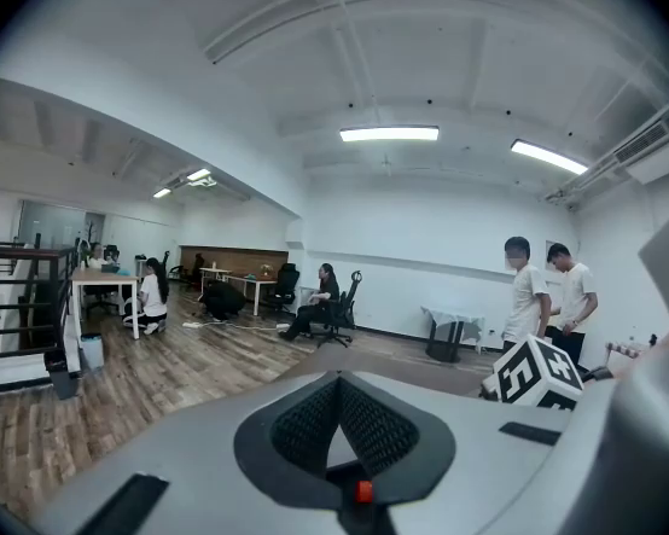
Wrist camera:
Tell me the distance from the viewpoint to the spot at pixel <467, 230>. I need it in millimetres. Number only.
2818
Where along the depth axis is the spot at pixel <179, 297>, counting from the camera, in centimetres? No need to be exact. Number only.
370
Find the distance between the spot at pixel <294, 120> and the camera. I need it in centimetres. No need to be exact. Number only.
260
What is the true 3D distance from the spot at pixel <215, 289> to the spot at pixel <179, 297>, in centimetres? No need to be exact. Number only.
194
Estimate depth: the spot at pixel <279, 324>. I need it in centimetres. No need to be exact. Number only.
317
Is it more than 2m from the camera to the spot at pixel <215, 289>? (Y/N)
Y.
